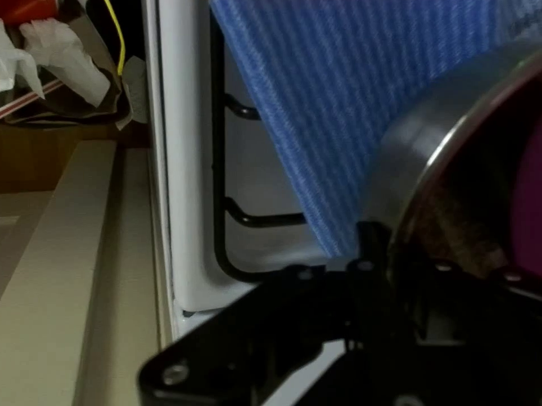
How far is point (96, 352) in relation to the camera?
1.355ft

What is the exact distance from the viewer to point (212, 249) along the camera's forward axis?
25.1cm

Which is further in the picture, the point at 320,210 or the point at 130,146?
the point at 130,146

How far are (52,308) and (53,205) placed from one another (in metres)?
0.286

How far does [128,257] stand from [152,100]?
382 mm

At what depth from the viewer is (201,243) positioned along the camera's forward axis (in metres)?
0.247

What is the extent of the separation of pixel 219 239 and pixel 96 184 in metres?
0.590

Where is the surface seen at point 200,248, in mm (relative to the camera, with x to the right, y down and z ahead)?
(-41, 27, 248)

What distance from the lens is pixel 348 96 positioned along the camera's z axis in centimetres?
19.1

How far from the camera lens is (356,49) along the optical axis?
0.601 feet

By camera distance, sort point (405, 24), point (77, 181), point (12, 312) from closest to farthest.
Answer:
1. point (405, 24)
2. point (12, 312)
3. point (77, 181)

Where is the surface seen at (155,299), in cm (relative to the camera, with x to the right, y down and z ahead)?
(-13.4, 11.4, 49.7)

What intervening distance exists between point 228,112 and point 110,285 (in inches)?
14.70

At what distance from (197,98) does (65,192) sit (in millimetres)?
602

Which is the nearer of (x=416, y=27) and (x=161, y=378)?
(x=161, y=378)

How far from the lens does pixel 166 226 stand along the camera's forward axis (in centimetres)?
26.2

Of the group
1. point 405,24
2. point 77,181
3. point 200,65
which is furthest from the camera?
point 77,181

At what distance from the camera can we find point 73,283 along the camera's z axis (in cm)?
48.5

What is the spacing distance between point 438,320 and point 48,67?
456mm

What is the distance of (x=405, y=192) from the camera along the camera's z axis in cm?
14.0

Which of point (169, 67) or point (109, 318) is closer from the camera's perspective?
point (169, 67)

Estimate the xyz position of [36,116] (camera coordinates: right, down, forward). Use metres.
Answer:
(-0.239, -0.089, 0.445)

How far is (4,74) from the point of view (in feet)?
1.262
